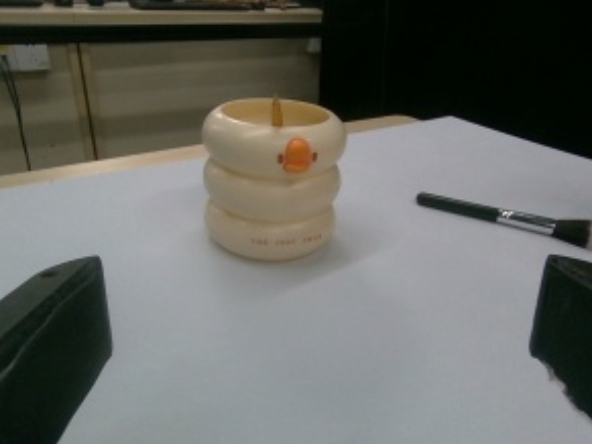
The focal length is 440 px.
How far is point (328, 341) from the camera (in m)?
0.258
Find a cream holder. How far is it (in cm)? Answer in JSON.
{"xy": [269, 174], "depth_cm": 28.4}
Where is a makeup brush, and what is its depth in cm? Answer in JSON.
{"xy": [572, 231], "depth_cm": 37.0}
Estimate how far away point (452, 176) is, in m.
0.490
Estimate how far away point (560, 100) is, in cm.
105.1
